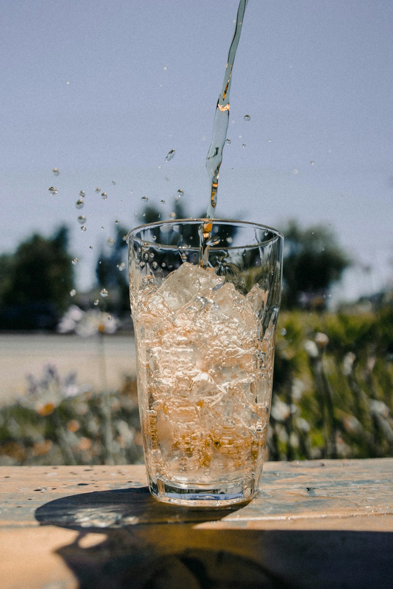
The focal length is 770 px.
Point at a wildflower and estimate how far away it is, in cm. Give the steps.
Pixel: (50, 390)
Endpoints: (19, 402), (89, 386)
Span in the image = √((89 − 19)² + (402 − 386)²) = 72 px
Physical span ≈ 8.7 cm
Distance from the camera = focal length × physical span / span in the image = 770 × 8.7 / 72 = 93.0 cm
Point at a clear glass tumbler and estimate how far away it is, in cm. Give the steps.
Pixel: (205, 355)
Endpoints: (203, 219), (205, 506)
Span in the image = √((205 − 203)² + (506 − 219)²) = 287 px
Physical span ≈ 15.3 cm
Distance from the camera = focal length × physical span / span in the image = 770 × 15.3 / 287 = 41.0 cm
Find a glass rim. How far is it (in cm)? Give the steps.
Pixel: (199, 221)
Endpoints: (127, 234), (277, 229)
Span in the image = √((277 − 127)² + (234 − 229)²) = 150 px
Physical span ≈ 8.3 cm
Distance from the camera = focal length × physical span / span in the image = 770 × 8.3 / 150 = 42.6 cm
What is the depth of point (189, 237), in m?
0.427
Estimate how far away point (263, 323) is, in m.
0.422
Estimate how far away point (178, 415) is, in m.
0.399
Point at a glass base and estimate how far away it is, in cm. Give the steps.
Pixel: (203, 493)
Endpoints: (150, 491), (255, 493)
Span in the image = √((255 − 150)² + (493 − 491)²) = 105 px
Physical span ≈ 5.4 cm
Distance from the camera = focal length × physical span / span in the image = 770 × 5.4 / 105 = 39.6 cm
